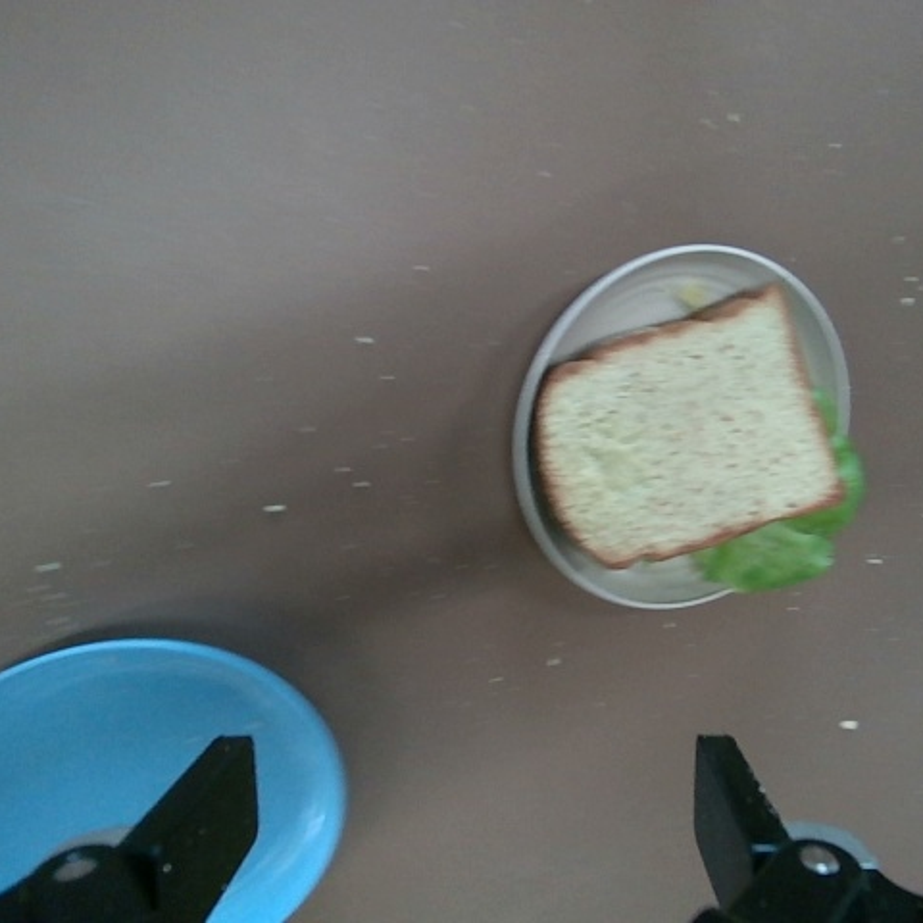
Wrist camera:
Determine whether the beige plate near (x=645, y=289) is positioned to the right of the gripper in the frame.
yes
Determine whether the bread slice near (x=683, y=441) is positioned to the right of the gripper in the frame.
yes
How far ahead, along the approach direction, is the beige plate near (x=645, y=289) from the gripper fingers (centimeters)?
approx. 23.6 centimeters
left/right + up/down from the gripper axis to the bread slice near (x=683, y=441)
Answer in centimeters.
right: 8.7 centimeters, up: 5.8 centimeters
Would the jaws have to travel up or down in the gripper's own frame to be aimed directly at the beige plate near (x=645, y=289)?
up
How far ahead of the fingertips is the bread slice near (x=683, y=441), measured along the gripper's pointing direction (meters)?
approx. 0.205 meters
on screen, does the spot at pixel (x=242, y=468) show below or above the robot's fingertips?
above
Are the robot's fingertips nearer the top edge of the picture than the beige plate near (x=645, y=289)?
no
